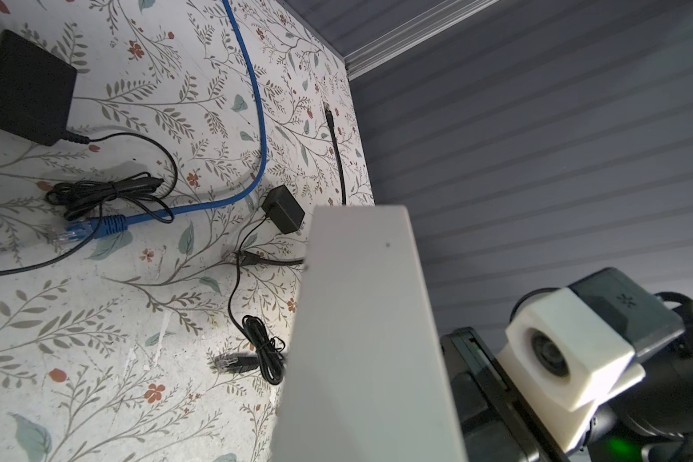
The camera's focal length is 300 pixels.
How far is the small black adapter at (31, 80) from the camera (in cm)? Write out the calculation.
Physical size ≈ 5.4 cm
Endpoints: (12, 133), (44, 49)
Size in the image = √((44 - 12)² + (133 - 49)²) = 90 px
Depth = focal length · physical size / size in the image = 300 · 5.4 / 90 = 18.0 cm
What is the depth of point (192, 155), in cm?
30.3
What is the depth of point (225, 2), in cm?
38.4
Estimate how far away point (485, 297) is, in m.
0.720
